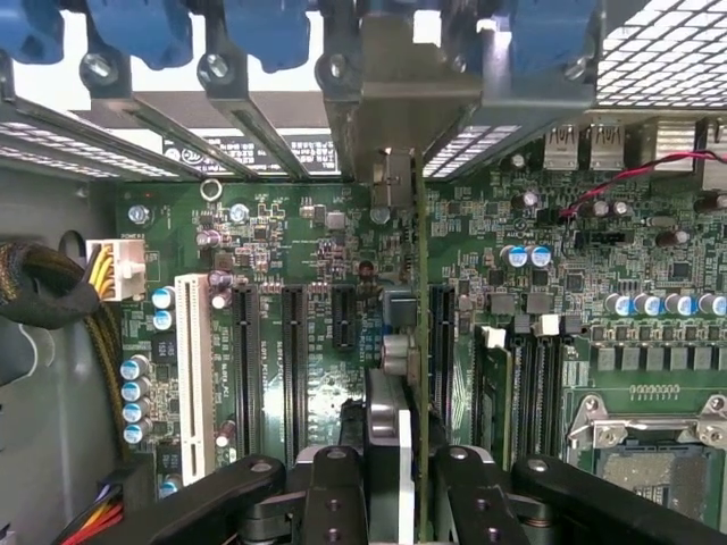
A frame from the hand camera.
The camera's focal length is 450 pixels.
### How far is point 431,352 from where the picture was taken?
0.186 m

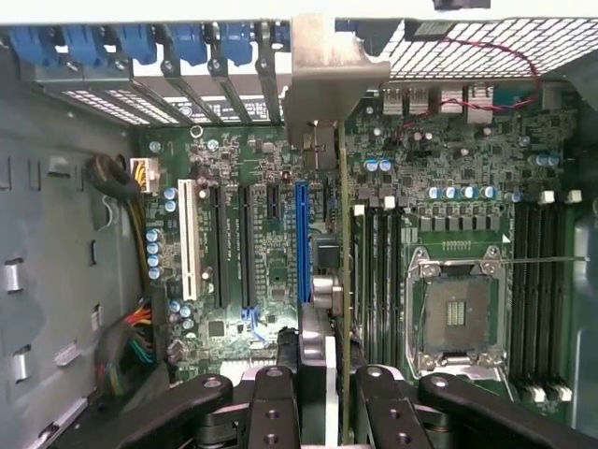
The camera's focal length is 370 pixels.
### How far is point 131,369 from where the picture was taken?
0.229 m

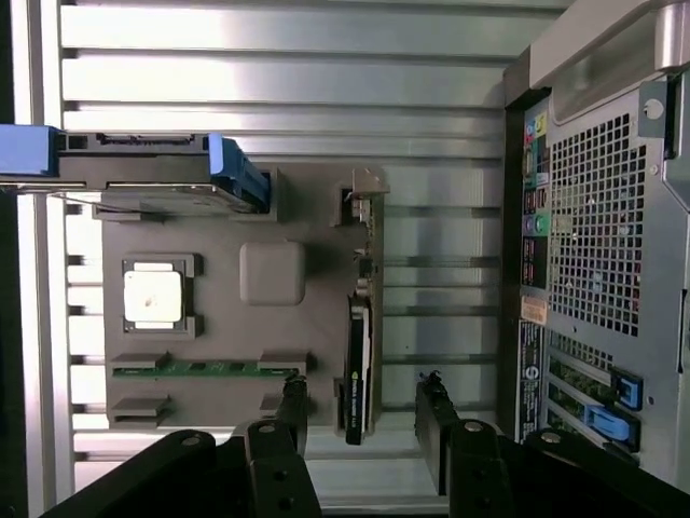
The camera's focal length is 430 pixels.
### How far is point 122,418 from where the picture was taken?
0.314 m

